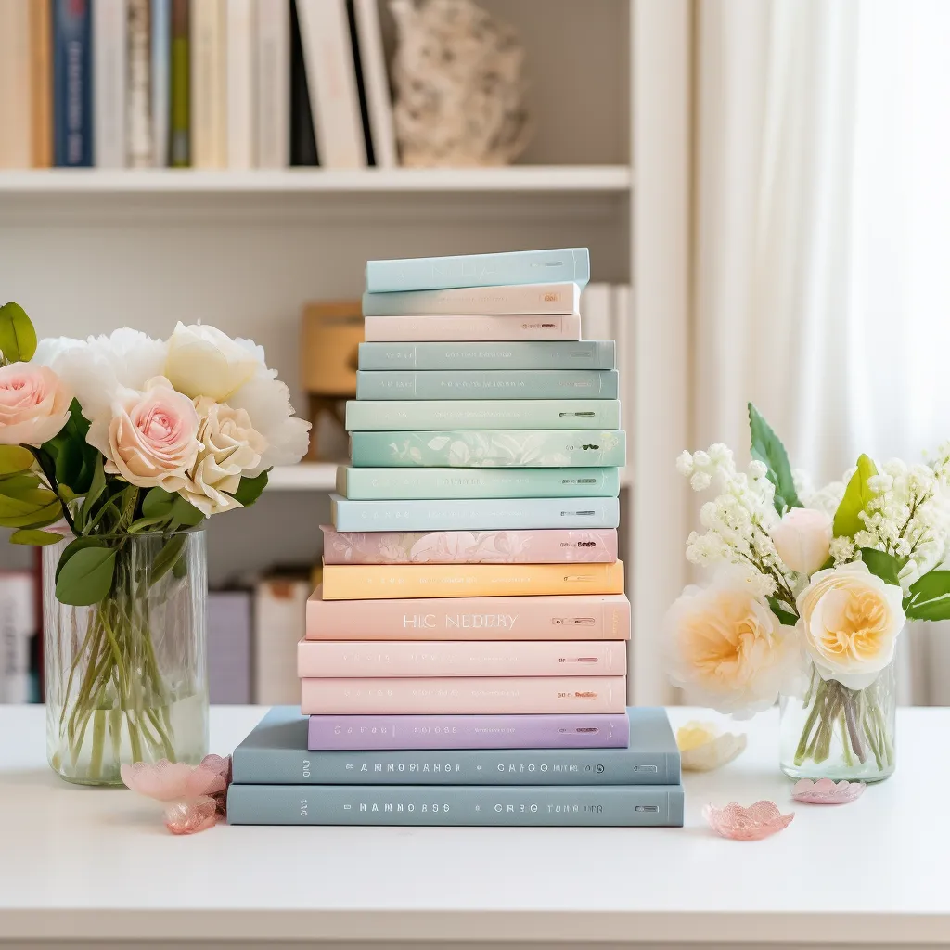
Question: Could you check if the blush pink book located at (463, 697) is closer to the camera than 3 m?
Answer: Yep.

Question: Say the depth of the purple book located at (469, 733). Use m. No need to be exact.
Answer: Approximately 1.10 m.

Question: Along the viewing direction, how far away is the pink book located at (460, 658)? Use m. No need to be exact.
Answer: Approximately 1.11 m.

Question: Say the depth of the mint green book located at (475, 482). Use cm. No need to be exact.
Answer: Approximately 113 cm.

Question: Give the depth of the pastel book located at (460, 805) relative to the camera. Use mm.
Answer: Approximately 1086 mm.

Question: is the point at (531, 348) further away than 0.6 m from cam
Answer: Yep.

